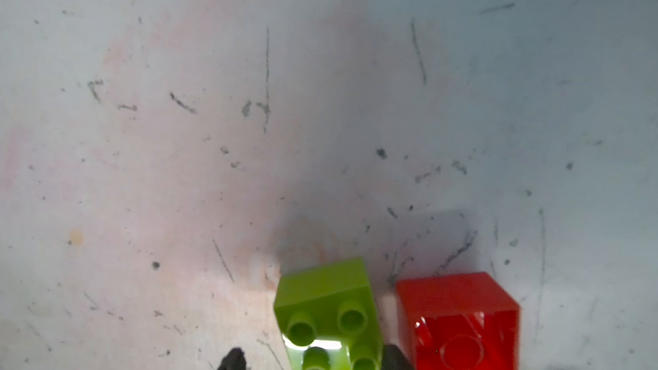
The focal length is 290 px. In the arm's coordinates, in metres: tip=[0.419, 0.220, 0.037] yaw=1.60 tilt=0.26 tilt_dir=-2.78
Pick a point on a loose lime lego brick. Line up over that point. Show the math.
Loose lime lego brick: at (329, 342)
Spot straight below the gripper: (308, 358)
Offset right in the picture ≈ 0.006 m
Offset up in the picture ≈ 0.005 m
Picture right, in the arm's axes = (cos(yaw), sin(yaw)) = (cos(1.60), sin(1.60)) = (-0.029, 1.000)
Picture up, in the arm's axes = (-sin(yaw), cos(yaw)) = (-1.000, -0.029)
Move = offset right * picture right + offset up * picture up = 0.006 * (-0.029, 1.000) + 0.005 * (-1.000, -0.029) = (-0.005, 0.006) m
New position = tip + move = (0.419, 0.220) + (-0.005, 0.006) = (0.414, 0.226) m
Length of the move = sqrt((-0.005)^2 + 0.006^2) = 0.008 m
Lined up before moving (within 0.02 m)? 0.008 < 0.02, so yes
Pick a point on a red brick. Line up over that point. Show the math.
Red brick: at (462, 328)
Spot straight below the gripper: (308, 358)
Offset right in the picture ≈ 0.047 m
Offset up in the picture ≈ 0.012 m
Picture right, in the arm's axes = (cos(yaw), sin(yaw)) = (cos(1.60), sin(1.60)) = (-0.029, 1.000)
Picture up, in the arm's axes = (-sin(yaw), cos(yaw)) = (-1.000, -0.029)
Move = offset right * picture right + offset up * picture up = 0.047 * (-0.029, 1.000) + 0.012 * (-1.000, -0.029) = (-0.013, 0.047) m
New position = tip + move = (0.419, 0.220) + (-0.013, 0.047) = (0.406, 0.267) m
Length of the move = sqrt((-0.013)^2 + 0.047^2) = 0.049 m
Lined up before moving (within 0.02 m)? 0.049 >= 0.02, so no
